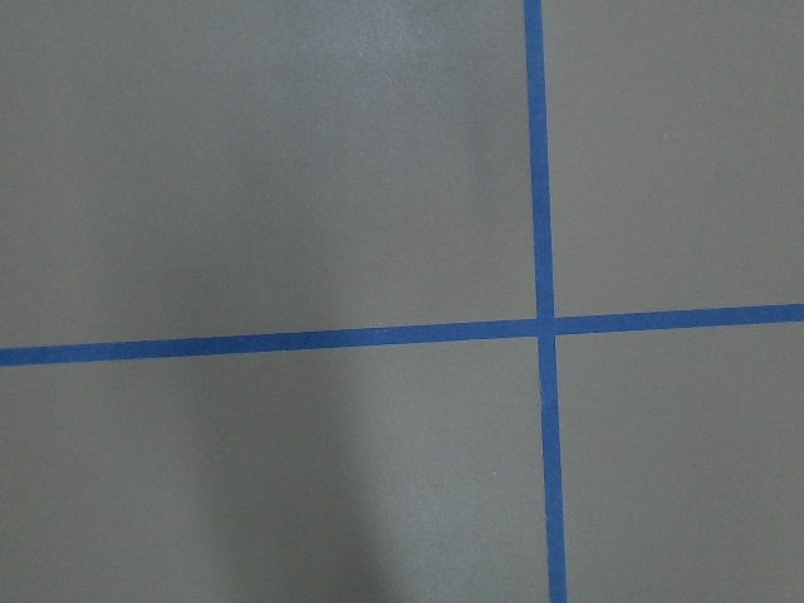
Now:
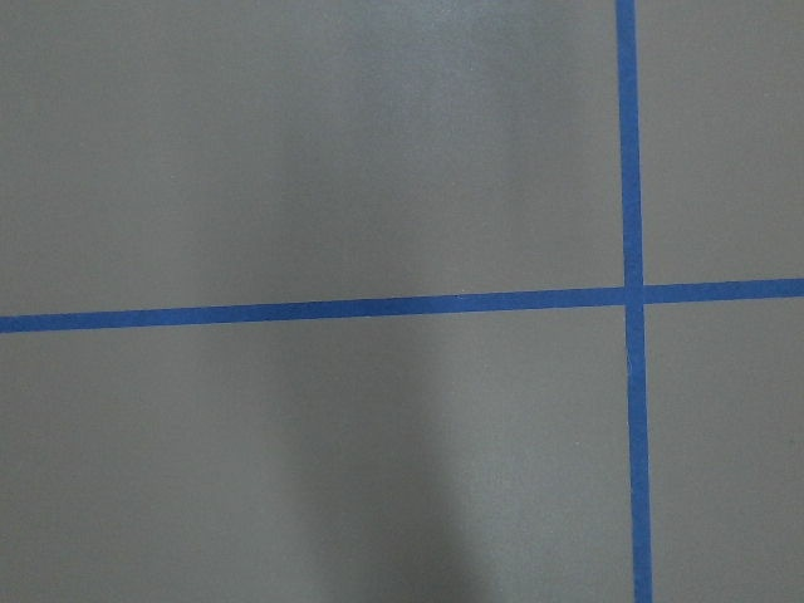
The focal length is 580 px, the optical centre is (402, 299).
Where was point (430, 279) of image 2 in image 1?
[347, 312]
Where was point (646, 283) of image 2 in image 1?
[557, 315]
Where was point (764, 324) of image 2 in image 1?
[667, 354]
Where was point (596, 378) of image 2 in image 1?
[511, 409]
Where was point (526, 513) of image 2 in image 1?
[445, 544]
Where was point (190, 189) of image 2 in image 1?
[95, 218]
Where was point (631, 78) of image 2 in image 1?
[541, 117]
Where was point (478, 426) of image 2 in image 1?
[396, 459]
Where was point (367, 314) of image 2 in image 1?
[283, 348]
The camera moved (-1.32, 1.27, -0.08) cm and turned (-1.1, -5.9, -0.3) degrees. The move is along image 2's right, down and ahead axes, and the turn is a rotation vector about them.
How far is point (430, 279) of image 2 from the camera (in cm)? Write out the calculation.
Match in image 1: (347, 312)
Lens distortion: small
With the camera's turn undone = (347, 312) rotated by (1.1, 5.9, 0.3) degrees = (407, 301)
Parallax in x = 407 - 430 = -23 px
Pixels from centre = 407 - 402 = 5 px
Depth = (focal length · move right - pixels from centre · move ahead) / parallax = (580 · (-1.32) - 5 · (-0.08)) / (-23) = (-765.6 - (-0.4)) / (-23) = -765.2 / (-23) = 33.3 cm
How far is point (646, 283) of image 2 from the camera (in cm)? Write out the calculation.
Match in image 1: (557, 315)
Lens distortion: small
With the camera's turn undone = (557, 315) rotated by (1.1, 5.9, 0.3) degrees = (623, 305)
Parallax in x = 623 - 646 = -23 px
Pixels from centre = 623 - 402 = 221 px
Depth = (focal length · move right - pixels from centre · move ahead) / parallax = (580 · (-1.32) - 221 · (-0.08)) / (-23) = (-765.6 - (-17.68)) / (-23) = -747.92 / (-23) = 32.5 cm
